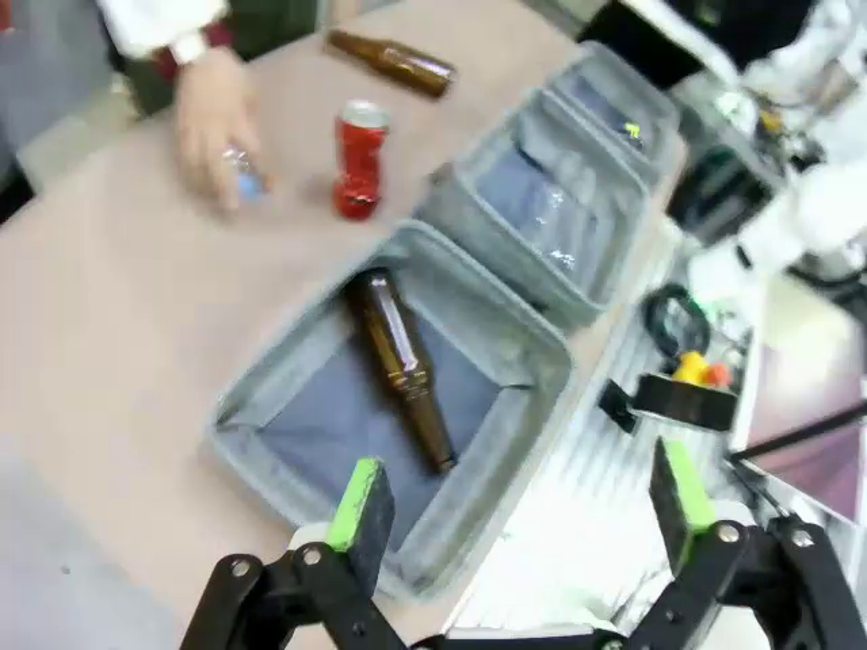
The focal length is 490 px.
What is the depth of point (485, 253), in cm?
49.7
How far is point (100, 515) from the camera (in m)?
0.324
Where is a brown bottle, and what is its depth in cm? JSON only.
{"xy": [396, 60], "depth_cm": 61.5}
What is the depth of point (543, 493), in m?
0.646
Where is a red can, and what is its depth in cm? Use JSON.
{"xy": [362, 122], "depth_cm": 42.9}
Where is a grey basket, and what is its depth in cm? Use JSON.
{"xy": [293, 425], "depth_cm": 41.2}
